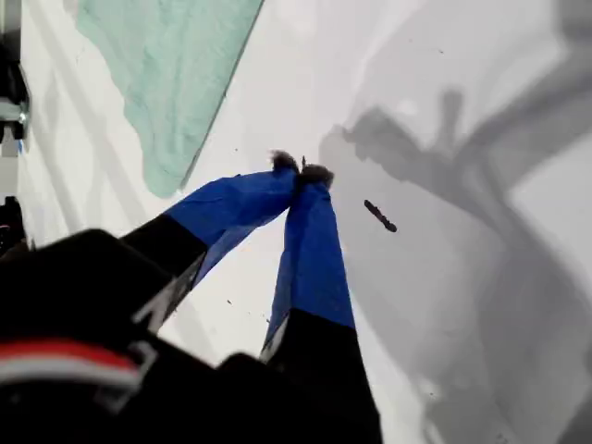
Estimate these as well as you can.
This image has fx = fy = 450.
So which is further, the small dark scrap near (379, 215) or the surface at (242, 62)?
surface at (242, 62)

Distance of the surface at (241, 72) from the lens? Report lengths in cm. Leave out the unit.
24.4

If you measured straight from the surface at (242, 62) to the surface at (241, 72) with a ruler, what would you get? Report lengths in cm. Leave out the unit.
0.5

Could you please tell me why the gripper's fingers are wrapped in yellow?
They're actually wrapped in blue.

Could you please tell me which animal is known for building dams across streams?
The beaver.

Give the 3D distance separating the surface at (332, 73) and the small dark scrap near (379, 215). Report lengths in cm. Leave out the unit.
6.5

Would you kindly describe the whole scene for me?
A two-fingered gripper reaches over a white surface, with its fingertips close together. A pale green cloth-like item and a few small dark bits lie on the surface. Soft grey shadows fall across the right side.

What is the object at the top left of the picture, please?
A piece of cloth, it seems.

